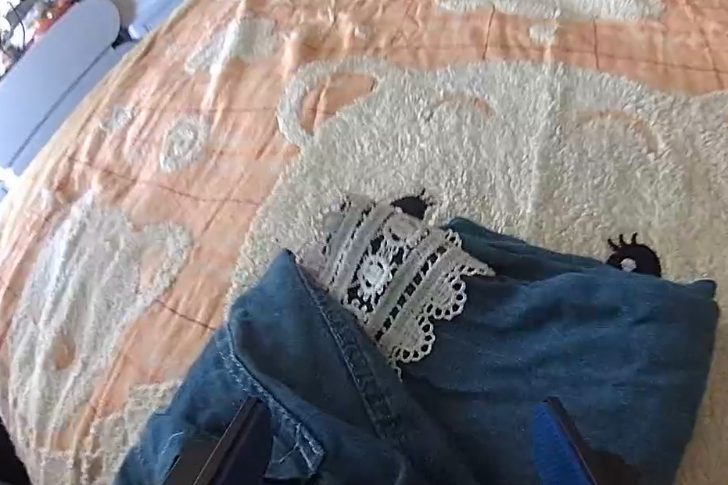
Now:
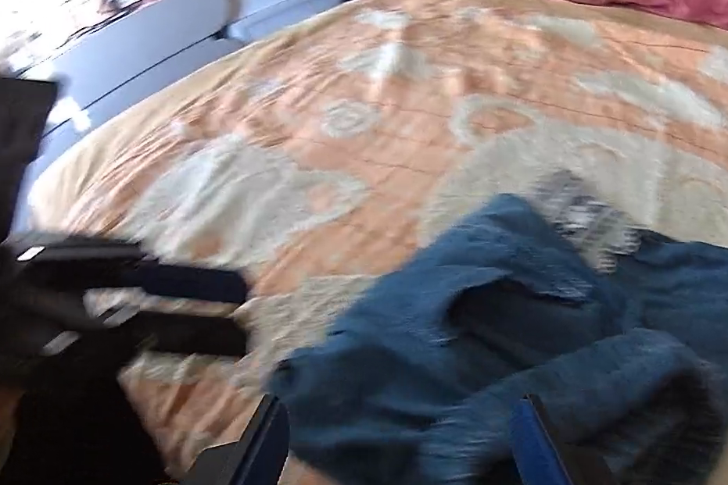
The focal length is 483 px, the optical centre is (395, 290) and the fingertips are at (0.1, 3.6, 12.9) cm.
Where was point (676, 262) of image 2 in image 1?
[537, 318]
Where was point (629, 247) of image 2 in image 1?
[451, 307]
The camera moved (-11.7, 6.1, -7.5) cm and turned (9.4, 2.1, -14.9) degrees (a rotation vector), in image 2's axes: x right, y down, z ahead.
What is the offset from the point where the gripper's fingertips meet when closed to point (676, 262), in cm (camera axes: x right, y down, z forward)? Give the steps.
In image 1: (537, 318)
Lens distortion: too large to triangulate
Depth: about 22.9 cm
Right of the camera: about 15.1 cm
Down from the camera: about -1.5 cm
From the fingertips = (right, down, depth) - fingertips = (15.1, -1.5, 22.9) - (0.1, 3.6, 12.9) = (15.0, -5.1, 10.0) cm
Would closing now pinch that exact spot? no
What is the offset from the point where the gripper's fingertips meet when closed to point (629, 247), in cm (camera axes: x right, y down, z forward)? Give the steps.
In image 1: (451, 307)
Lens distortion: too large to triangulate
Depth: about 24.1 cm
Right of the camera: about 12.8 cm
Down from the camera: about -2.4 cm
From the fingertips = (right, down, depth) - fingertips = (12.8, -2.4, 24.1) - (0.1, 3.6, 12.9) = (12.7, -6.0, 11.2) cm
Would closing now pinch that exact spot? no
